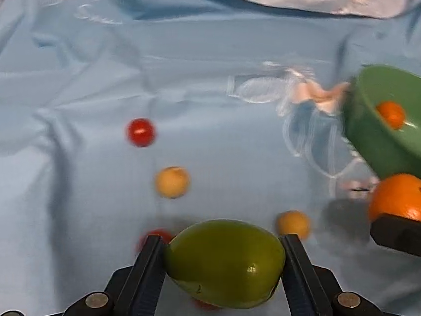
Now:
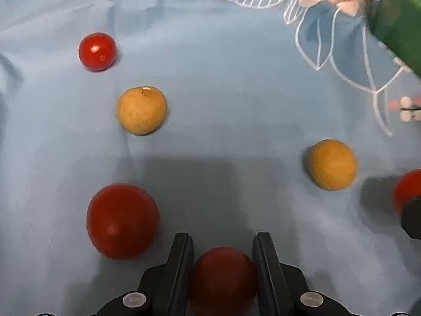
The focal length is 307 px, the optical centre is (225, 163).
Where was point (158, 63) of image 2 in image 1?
[183, 145]
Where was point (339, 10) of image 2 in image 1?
[319, 109]
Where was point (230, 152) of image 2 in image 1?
[227, 214]
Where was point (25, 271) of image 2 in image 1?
[92, 276]
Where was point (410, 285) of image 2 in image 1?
hidden
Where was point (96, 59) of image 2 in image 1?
[140, 138]
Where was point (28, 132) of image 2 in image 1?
[91, 186]
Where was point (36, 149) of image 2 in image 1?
[98, 199]
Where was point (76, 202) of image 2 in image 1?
[127, 237]
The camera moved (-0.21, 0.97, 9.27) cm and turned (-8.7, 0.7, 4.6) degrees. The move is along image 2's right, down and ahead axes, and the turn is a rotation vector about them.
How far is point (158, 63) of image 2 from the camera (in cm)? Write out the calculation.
Match in image 1: (183, 145)
Lens distortion: too large to triangulate
Estimated depth ≈ 20.2 cm
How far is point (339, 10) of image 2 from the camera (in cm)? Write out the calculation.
Match in image 1: (319, 109)
Lens distortion: too large to triangulate
Estimated depth ≈ 21.4 cm
